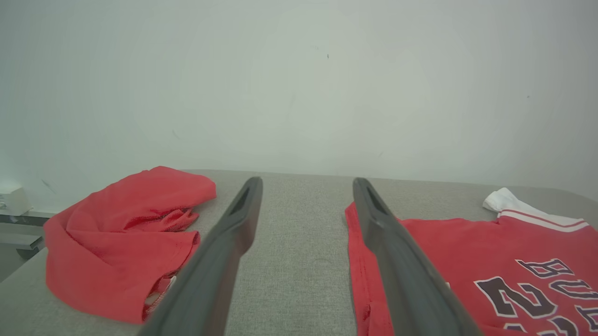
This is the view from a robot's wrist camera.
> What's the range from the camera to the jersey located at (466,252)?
29.0 cm
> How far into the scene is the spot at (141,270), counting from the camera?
22.5 cm
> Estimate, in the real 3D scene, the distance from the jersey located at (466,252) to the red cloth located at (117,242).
42.5 cm
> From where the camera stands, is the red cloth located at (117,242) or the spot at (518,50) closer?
The red cloth located at (117,242)
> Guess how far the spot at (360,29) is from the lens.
53.8 cm
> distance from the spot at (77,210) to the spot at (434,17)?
77.8 cm
